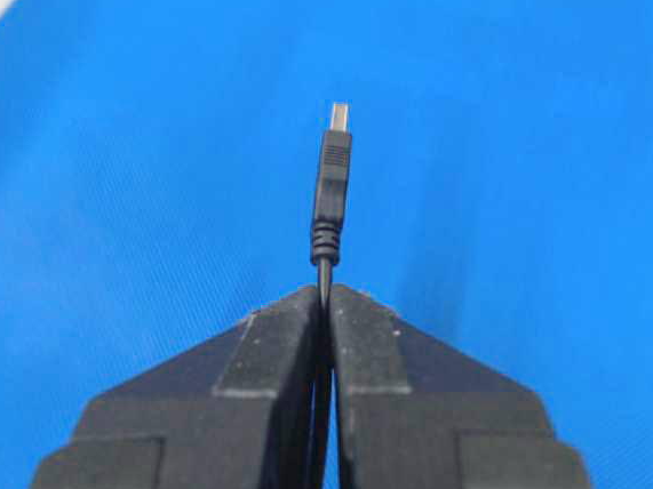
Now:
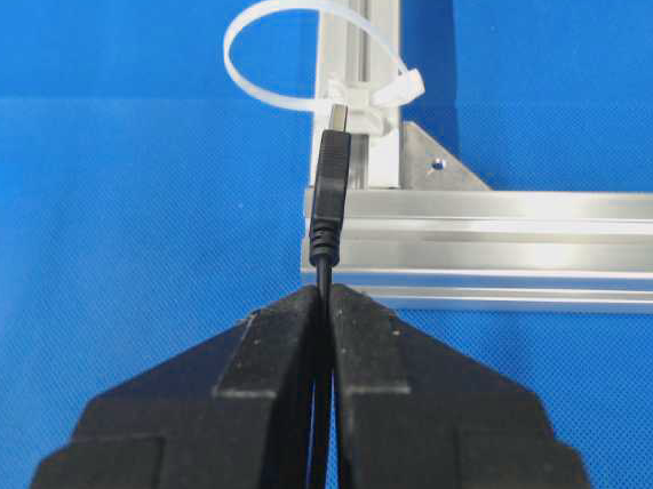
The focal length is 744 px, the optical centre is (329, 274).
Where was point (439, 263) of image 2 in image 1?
out of view
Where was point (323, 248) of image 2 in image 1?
moved
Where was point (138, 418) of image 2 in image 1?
on the gripper
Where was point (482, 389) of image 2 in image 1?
on the gripper
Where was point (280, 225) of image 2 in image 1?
out of view
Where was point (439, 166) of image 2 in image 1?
out of view
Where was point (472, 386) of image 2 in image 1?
on the gripper
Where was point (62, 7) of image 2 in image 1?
out of view
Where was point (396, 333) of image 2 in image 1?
on the gripper
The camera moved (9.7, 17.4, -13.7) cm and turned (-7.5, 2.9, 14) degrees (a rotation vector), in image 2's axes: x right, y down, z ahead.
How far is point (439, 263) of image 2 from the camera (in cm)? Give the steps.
Match in image 1: out of view, so can't triangulate
Estimated depth ≈ 22.1 cm
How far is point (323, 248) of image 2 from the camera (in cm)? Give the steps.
Match in image 1: it moved, so can't triangulate
Estimated depth ≈ 16.2 cm
